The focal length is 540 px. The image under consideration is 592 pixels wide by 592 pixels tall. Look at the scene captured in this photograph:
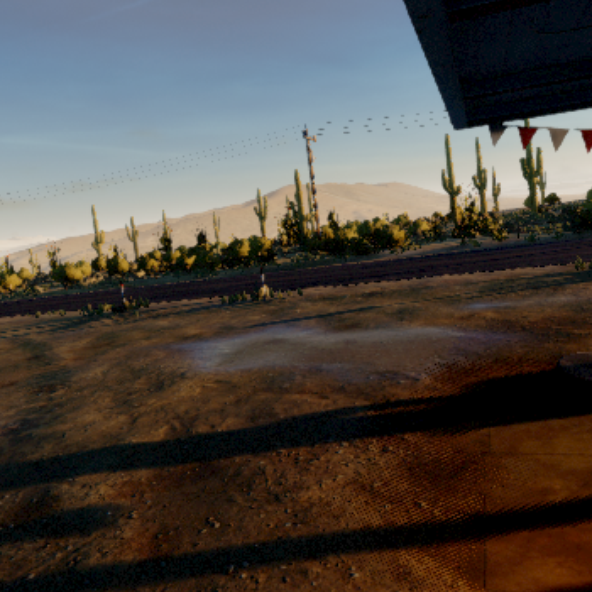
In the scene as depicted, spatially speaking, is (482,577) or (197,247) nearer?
(482,577)

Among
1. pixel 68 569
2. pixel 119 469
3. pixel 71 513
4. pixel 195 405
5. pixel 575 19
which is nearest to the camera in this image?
pixel 68 569

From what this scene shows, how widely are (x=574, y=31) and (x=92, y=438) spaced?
787cm

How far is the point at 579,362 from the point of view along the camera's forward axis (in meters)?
7.69

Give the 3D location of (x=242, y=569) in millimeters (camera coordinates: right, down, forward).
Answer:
(-417, 2130, 4430)

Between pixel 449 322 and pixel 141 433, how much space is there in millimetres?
7163

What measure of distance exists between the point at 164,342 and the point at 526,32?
37.6 feet

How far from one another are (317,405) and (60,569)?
397 centimetres

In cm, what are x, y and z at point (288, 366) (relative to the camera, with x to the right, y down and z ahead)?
(-14, 129, 1034)

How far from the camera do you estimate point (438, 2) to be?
352 centimetres

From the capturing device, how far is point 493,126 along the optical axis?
30.8 ft

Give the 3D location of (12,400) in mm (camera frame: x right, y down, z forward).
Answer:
(-5516, 1986, 10823)

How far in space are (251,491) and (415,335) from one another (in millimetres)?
6459

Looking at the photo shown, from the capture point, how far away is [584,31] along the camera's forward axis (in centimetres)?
555

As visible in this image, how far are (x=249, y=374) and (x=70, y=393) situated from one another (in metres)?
3.60

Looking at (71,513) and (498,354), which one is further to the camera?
(498,354)

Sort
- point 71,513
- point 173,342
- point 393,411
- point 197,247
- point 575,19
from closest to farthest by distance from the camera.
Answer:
point 575,19 < point 71,513 < point 393,411 < point 173,342 < point 197,247

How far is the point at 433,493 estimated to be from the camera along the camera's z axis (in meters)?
5.22

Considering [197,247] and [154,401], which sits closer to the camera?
[154,401]

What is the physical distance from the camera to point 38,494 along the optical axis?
20.7 feet

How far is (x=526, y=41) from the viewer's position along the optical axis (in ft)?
18.6

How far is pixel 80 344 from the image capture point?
16017 millimetres

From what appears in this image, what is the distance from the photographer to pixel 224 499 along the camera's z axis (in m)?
5.59
